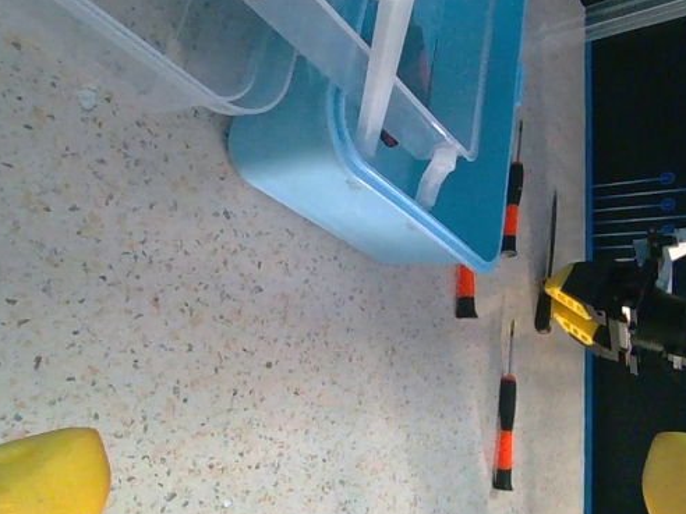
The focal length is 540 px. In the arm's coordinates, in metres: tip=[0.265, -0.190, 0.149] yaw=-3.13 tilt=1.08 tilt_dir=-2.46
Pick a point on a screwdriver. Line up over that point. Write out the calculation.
Screwdriver: pixel (504, 460)
Going straight down, the gripper lands at: (21, 394)
Gap right in the picture ≈ 0.368 m
Gap up in the picture ≈ -0.092 m
Picture right, in the arm's axes = (cos(yaw), sin(yaw)) = (cos(-3.13), sin(-3.13)) = (-1.000, -0.012)
Picture up, in the arm's axes = (-sin(yaw), cos(yaw)) = (0.012, -1.000)
Move = gap right × picture right + gap up × picture up = 0.368 × (-1.000, -0.012) + (-0.092) × (0.012, -1.000) = (-0.369, 0.088) m
Goal = tip + move = (0.265, -0.190) + (-0.369, 0.088) = (-0.104, -0.102) m
Length of the move = √((-0.369)² + 0.088²) = 0.379 m
Lined up before moving (within 0.02 m)? 0.379 ≥ 0.02, so no
